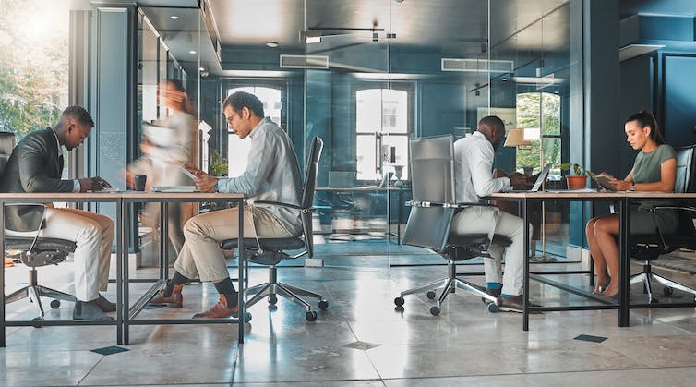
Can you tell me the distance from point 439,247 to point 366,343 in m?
0.89

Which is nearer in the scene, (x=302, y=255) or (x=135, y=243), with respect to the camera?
(x=302, y=255)

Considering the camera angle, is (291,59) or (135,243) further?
(291,59)

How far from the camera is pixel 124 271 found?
3148 millimetres

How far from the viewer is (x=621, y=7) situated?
8.17m

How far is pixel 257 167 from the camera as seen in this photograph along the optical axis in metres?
3.54

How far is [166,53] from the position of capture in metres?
6.60

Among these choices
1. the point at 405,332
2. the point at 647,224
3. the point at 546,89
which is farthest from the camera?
the point at 546,89

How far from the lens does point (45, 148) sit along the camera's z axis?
3568 mm

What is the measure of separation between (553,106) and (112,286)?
4.62 metres

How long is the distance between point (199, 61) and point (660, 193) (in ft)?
15.7

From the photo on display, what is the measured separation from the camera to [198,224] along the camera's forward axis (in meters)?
3.55

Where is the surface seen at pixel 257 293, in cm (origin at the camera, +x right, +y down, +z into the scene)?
(-56, 62, 400)

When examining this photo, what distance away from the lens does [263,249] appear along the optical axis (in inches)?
144

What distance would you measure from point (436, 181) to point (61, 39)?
4144mm

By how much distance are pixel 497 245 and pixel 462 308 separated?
47 cm

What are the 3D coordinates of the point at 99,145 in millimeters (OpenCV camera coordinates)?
(-2284, -441, 5930)

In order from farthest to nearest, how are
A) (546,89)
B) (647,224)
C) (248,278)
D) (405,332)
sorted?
(546,89) > (248,278) > (647,224) > (405,332)

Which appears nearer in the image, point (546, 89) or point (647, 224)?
point (647, 224)

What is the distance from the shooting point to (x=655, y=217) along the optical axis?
14.0 feet

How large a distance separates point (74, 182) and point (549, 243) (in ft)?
16.7

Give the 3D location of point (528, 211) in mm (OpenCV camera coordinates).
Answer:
(982, 95, 3516)

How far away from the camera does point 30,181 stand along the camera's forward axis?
343 centimetres
